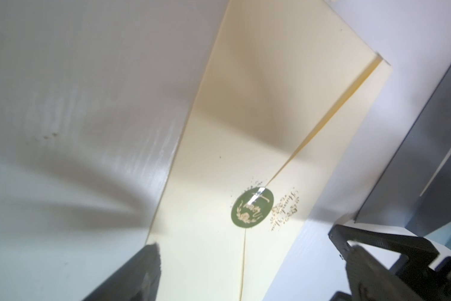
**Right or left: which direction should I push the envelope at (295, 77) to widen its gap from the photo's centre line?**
right

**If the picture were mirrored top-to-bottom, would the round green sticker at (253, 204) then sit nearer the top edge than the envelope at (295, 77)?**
yes

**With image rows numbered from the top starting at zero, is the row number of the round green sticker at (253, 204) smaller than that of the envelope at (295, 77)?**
no

